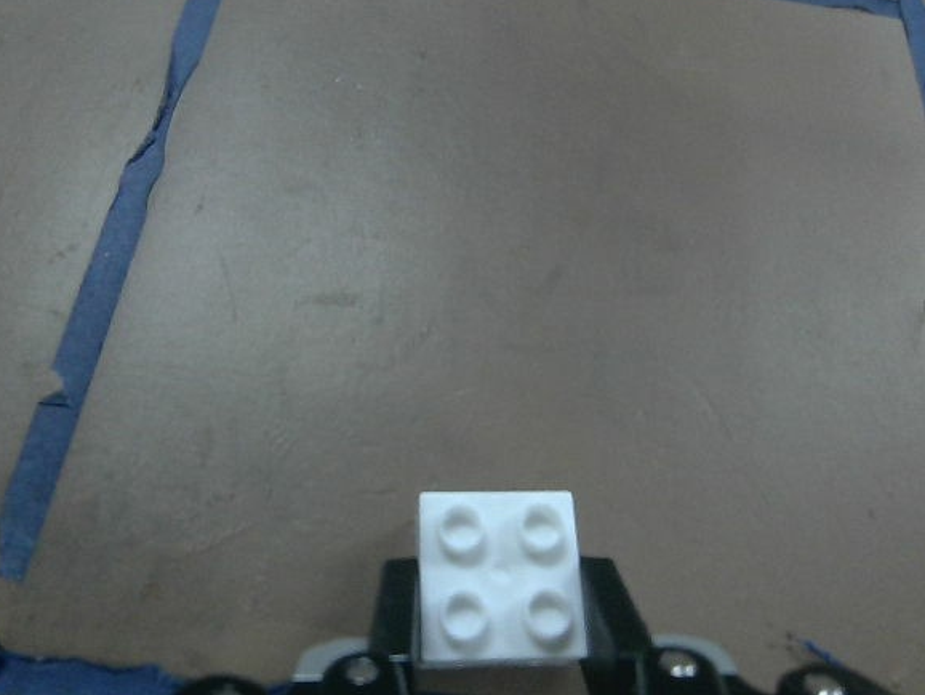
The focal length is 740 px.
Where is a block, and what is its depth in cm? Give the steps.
Location: (498, 553)
Edge pixels: (503, 492), (503, 662)
Size in pixels = 662 - 492 = 170 px
True size ~ 3.1 cm
Distance = focal length * true size / size in pixels = 740 * 3.1 / 170 = 13.5 cm
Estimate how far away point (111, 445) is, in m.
0.172
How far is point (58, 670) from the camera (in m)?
0.151
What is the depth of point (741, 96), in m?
0.238
